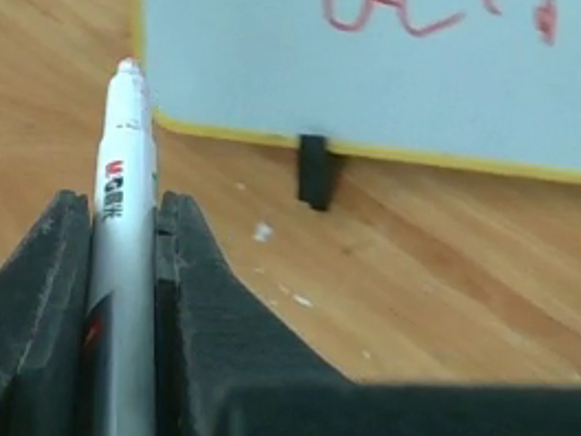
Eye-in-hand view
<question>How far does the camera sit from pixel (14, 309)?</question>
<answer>Around 9.6 cm</answer>
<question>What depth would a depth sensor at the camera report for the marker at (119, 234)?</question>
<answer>Around 12.8 cm</answer>
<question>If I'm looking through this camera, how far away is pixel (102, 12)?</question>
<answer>Around 55.5 cm</answer>
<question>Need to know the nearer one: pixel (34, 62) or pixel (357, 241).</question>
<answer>Pixel (357, 241)</answer>
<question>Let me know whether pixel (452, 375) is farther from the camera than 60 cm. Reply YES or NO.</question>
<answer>NO</answer>
